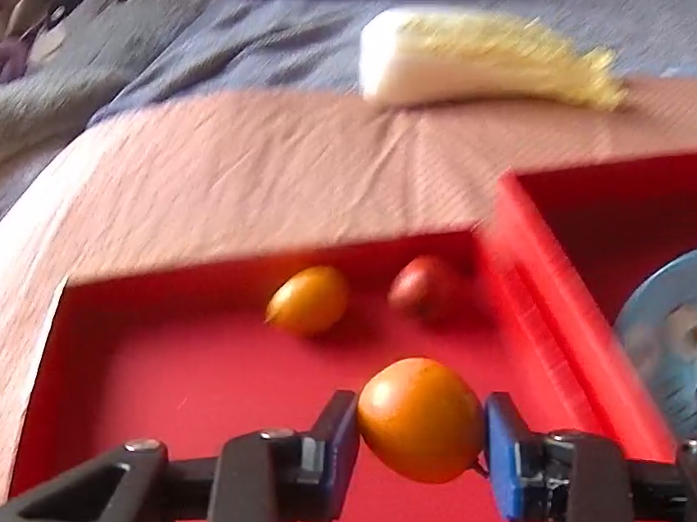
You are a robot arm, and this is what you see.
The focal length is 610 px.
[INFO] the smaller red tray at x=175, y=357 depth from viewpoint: 30 centimeters
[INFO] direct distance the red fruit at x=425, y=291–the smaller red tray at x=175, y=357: 14 centimeters
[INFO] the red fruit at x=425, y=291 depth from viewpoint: 31 centimeters
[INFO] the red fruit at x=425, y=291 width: 3 centimeters
